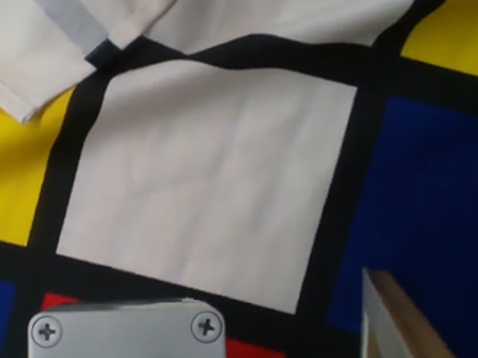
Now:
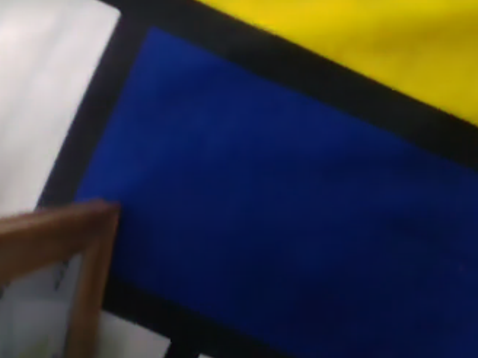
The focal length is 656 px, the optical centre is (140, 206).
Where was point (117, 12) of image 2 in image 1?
[354, 89]
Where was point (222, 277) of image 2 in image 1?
out of view
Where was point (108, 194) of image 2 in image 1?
[371, 262]
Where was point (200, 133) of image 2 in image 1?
[452, 189]
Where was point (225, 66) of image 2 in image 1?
[465, 122]
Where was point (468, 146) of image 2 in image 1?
out of view
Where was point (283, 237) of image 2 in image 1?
out of view
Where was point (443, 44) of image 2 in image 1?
out of view
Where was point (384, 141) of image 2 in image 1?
out of view
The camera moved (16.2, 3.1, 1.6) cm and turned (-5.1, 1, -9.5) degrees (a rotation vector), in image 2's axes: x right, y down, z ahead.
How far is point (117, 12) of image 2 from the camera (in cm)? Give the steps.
In image 1: (354, 89)
Lens distortion: small
With the camera's turn undone = (354, 89) rotated by (5.1, -1, 9.5) degrees = (366, 66)
Parallax in x = 366 - 117 = 249 px
Pixels from centre = 366 - 140 = 226 px
Depth = (focal length · move right - pixels from centre · move ahead) / parallax = (656 · 16.2 - 226 · 1.6) / 249 = (10627.2 - 361.6) / 249 = 10265.6 / 249 = 41.2 cm
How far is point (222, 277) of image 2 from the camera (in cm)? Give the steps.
In image 1: out of view, so can't triangulate
Depth ≈ 43.4 cm
